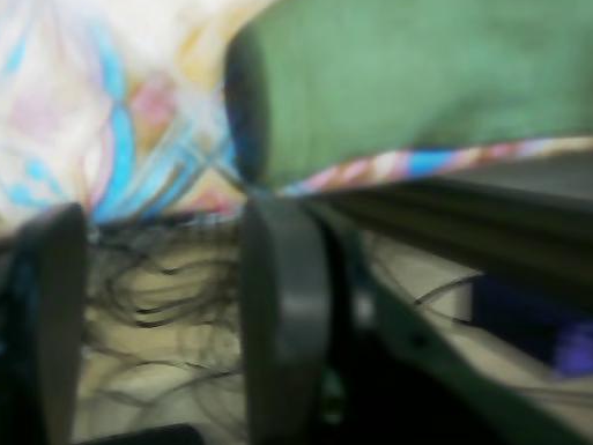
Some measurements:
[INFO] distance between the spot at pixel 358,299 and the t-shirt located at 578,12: 5.5 in
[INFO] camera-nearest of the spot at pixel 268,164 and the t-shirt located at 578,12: the spot at pixel 268,164
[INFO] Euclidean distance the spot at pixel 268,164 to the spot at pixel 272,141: 0.3 in
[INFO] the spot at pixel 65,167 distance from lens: 5.7 in
